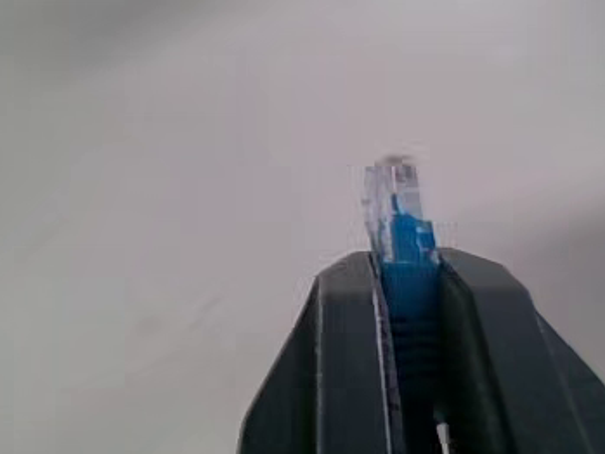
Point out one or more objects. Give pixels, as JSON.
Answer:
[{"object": "blue Ethernet cable", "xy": [403, 241]}]

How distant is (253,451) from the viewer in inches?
2.53

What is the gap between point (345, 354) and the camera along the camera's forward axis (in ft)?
0.23

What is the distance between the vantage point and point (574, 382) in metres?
0.07

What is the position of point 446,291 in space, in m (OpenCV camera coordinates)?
(0.017, 0.008, 0.081)

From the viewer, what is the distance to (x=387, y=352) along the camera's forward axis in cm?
7.0

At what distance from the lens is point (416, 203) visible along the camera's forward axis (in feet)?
0.31

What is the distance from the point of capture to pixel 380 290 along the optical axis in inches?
3.21

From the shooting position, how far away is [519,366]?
6.6 cm

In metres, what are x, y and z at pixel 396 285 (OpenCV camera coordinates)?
(0.012, 0.007, 0.085)

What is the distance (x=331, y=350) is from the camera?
2.76 inches
